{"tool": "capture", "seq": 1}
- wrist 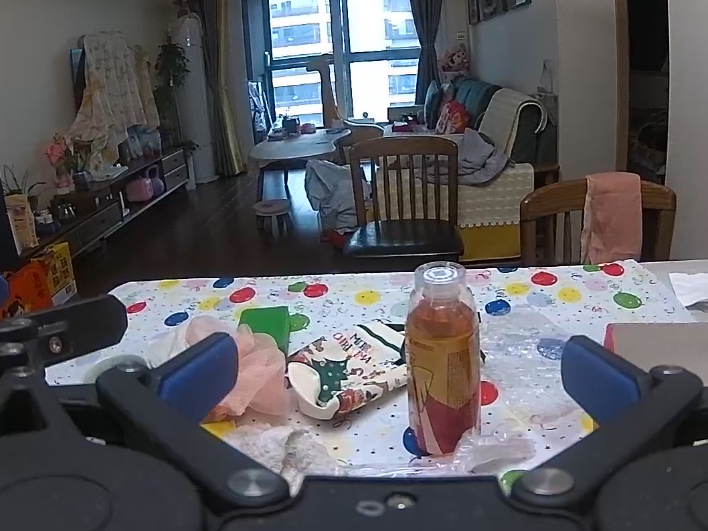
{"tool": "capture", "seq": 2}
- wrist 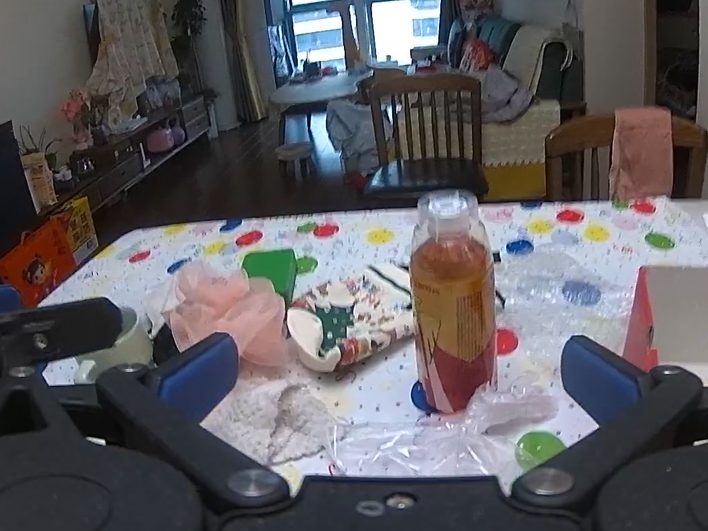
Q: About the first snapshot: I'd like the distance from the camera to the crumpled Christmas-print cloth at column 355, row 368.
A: 56.5 cm.
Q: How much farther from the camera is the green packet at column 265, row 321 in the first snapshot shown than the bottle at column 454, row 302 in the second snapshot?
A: 29.4 cm.
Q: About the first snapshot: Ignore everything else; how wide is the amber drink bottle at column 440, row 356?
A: 6.3 cm.
